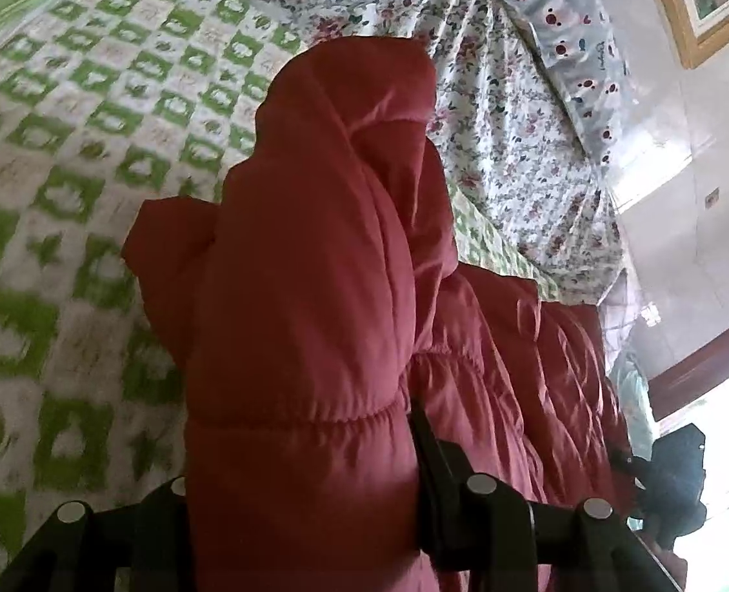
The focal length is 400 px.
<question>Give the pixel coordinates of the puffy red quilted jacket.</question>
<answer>x=314, y=296</answer>
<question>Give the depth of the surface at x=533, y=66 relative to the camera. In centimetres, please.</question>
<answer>56</answer>
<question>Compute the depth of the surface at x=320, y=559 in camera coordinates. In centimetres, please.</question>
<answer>6</answer>
